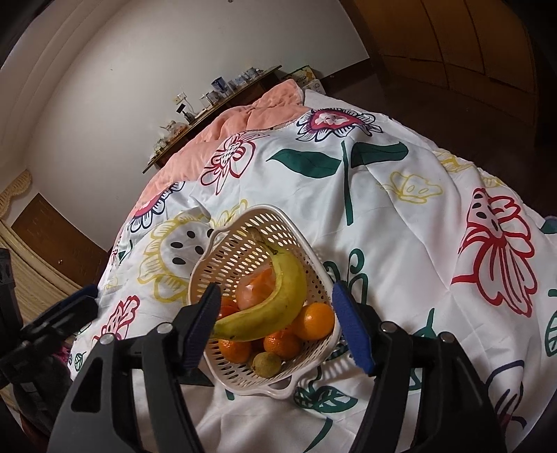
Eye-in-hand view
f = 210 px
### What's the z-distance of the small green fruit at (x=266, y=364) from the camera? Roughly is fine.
17 centimeters.

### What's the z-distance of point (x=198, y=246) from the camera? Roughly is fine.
34 centimeters.

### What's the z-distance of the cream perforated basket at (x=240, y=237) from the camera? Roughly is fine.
24 centimeters.

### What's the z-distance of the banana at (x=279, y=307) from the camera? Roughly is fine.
18 centimeters.

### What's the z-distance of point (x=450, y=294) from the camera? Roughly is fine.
10 centimeters.

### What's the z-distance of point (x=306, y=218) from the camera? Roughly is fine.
27 centimeters.

